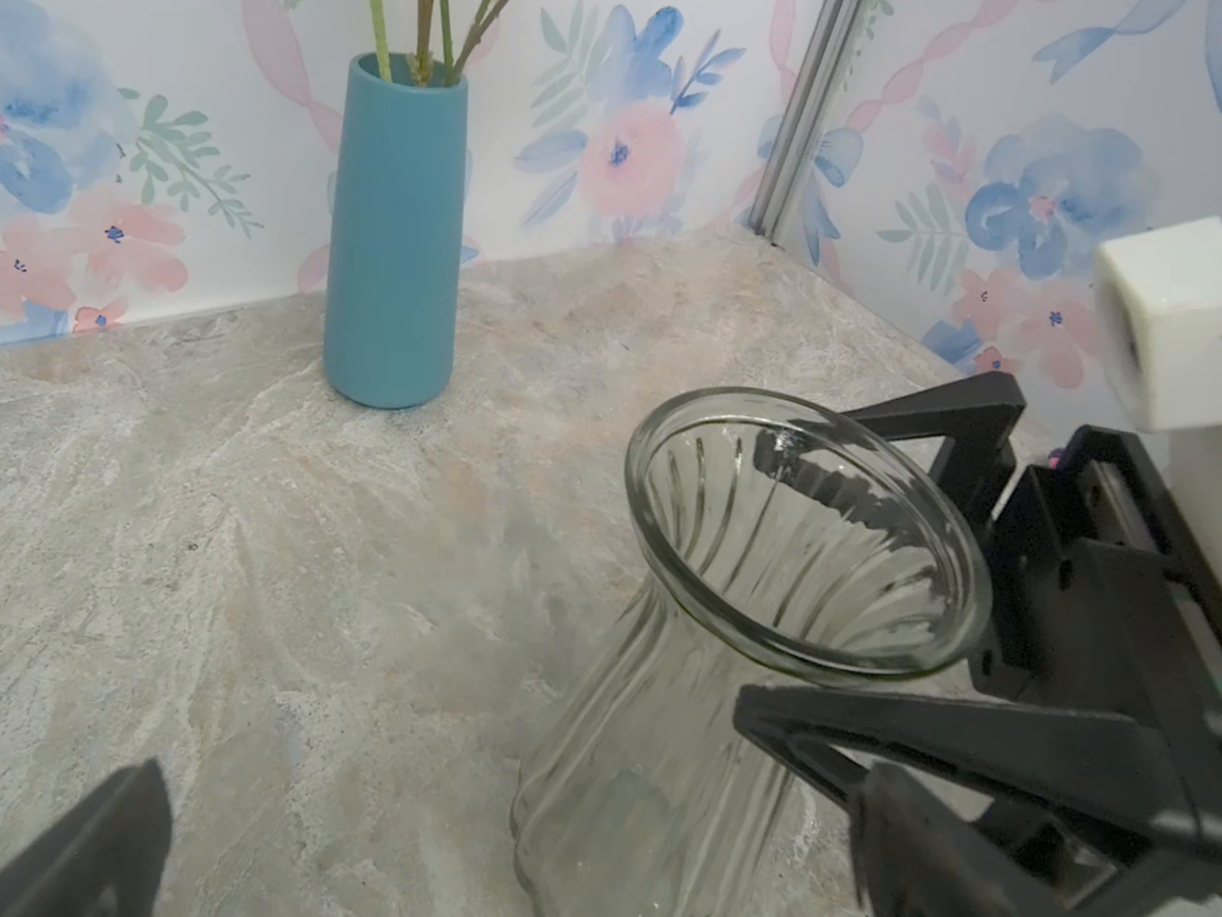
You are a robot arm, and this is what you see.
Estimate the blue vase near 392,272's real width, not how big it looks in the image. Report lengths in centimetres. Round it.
8 centimetres

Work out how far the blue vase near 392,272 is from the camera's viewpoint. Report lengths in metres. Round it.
0.47 metres

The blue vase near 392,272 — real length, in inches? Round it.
8 inches

